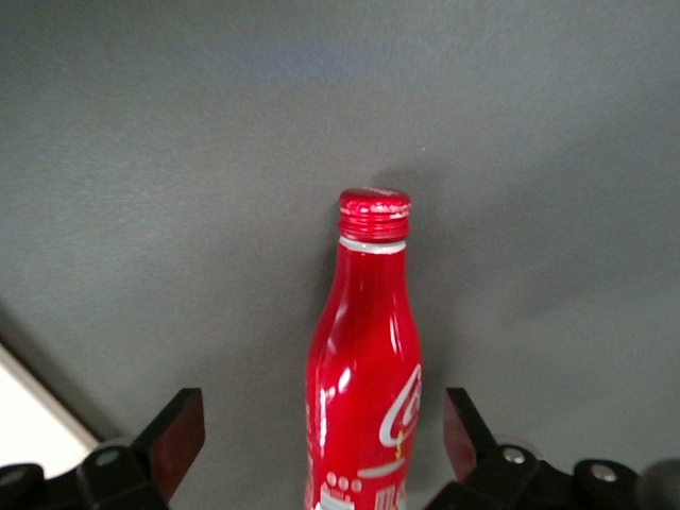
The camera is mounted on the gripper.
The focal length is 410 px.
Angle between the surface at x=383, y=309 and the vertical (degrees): 70 deg
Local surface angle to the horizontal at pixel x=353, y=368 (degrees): 22 deg
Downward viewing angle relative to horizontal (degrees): 73 deg
